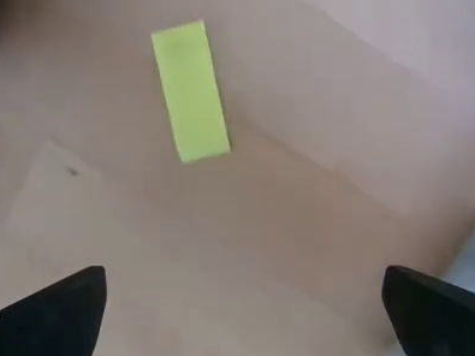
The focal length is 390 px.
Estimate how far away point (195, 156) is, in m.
0.16
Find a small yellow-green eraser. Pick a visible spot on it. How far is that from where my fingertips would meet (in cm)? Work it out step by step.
Where the fingertips would meet: at (237, 286), depth ≈ 11.0 cm
Small yellow-green eraser: at (180, 43), depth ≈ 14.7 cm
Ahead = object depth − fingertip depth = 14.7 − 11.0 = 3.7 cm
Right of the fingertips ≈ -1.8 cm
Down from the fingertips ≈ -8.5 cm
Straight-line distance = √(ahead² + right² + down²) = √(3.7² + (-1.8)² + (-8.5)²) = 9.4 cm
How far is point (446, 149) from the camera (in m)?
0.15
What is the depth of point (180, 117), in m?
0.15
